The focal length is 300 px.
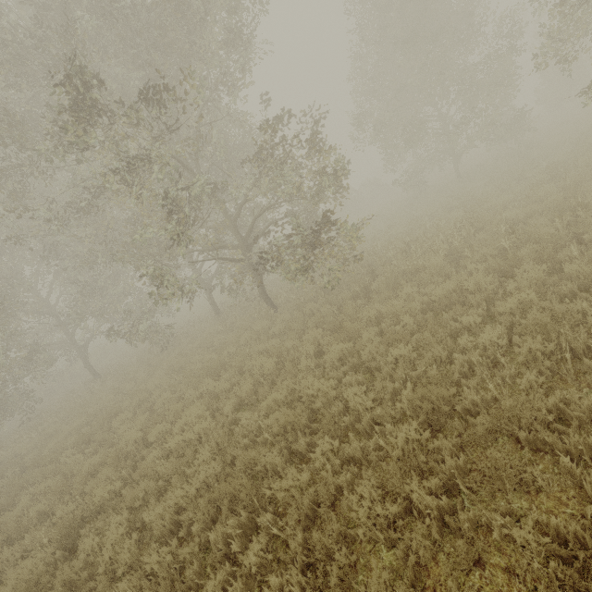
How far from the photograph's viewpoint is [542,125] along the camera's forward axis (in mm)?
23250

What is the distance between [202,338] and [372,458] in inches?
476

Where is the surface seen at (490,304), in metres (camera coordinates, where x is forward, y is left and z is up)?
(6.47, -4.26, -0.19)

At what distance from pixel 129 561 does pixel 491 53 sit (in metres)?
22.2

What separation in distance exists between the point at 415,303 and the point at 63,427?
15764 mm

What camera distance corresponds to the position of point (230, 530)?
4.16 metres

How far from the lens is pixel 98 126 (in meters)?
6.37

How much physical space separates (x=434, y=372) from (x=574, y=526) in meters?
2.28

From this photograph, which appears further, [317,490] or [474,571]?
[317,490]

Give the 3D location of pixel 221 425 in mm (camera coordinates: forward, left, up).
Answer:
(7156, 1800, -3142)

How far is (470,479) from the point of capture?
129 inches

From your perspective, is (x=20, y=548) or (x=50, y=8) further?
(x=50, y=8)

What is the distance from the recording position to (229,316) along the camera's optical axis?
17250 mm

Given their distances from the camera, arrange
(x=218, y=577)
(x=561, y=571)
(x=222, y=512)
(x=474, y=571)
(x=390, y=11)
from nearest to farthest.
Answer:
1. (x=561, y=571)
2. (x=474, y=571)
3. (x=218, y=577)
4. (x=222, y=512)
5. (x=390, y=11)

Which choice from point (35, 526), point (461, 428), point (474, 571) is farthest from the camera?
point (35, 526)

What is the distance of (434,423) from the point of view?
439 centimetres

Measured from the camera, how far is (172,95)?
23.0ft

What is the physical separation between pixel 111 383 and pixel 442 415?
17.8 metres

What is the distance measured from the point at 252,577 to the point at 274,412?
9.94 ft

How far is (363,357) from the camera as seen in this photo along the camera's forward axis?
628cm

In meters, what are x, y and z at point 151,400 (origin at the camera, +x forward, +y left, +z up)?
(11.08, 5.42, -3.93)

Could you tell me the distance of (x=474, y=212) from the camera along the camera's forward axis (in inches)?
434
